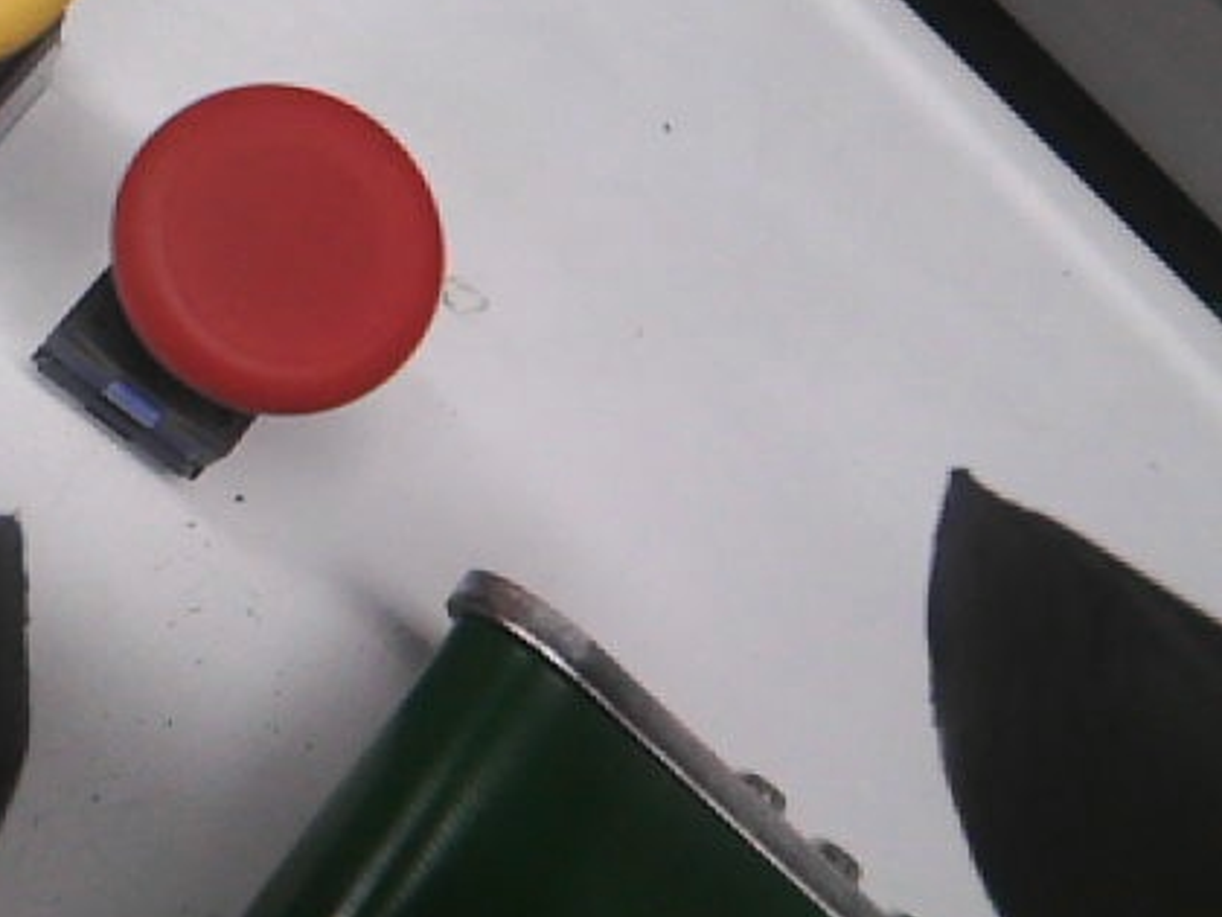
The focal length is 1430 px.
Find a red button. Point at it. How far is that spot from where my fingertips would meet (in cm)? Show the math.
Where the fingertips would meet: at (477, 686), depth ~ 11.6 cm
Red button: at (277, 228), depth ~ 16.1 cm
Ahead = object depth - fingertip depth = 16.1 - 11.6 = 4.5 cm
Right of the fingertips ~ -2.3 cm
Down from the fingertips ~ -3.9 cm
Distance = sqrt(ahead**2 + right**2 + down**2) = sqrt(4.5**2 + (-2.3)**2 + (-3.9)**2) = 6.4 cm
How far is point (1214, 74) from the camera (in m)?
0.270
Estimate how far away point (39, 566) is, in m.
0.214
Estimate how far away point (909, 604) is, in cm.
27.1
